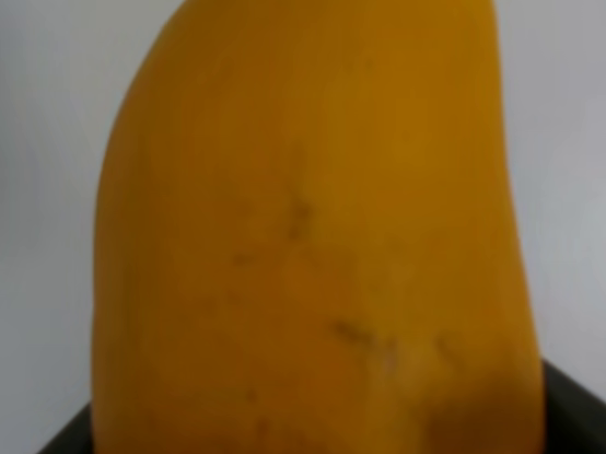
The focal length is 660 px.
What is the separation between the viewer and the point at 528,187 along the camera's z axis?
0.300 metres

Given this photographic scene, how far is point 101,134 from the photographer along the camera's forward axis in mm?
286

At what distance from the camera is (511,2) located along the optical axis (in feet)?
0.961

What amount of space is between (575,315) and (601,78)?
107 millimetres

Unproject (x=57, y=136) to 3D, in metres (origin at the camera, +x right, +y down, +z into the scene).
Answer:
(-0.104, -0.039, 0.285)

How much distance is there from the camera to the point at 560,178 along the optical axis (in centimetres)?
30.1

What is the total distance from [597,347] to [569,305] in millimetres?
24

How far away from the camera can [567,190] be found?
0.988 ft

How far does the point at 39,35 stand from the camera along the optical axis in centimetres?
28.2

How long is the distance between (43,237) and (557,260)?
0.745 ft

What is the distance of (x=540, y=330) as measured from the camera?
0.305 m

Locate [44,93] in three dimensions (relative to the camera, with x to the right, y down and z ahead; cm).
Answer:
(-10.9, -5.7, 28.3)

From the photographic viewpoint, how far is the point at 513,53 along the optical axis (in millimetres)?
295

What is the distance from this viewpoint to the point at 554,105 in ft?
0.978

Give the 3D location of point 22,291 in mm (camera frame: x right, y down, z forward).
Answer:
(-120, 28, 288)

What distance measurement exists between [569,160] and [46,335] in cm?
24.3

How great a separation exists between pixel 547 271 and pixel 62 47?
0.767 feet

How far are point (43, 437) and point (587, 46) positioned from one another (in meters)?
0.294
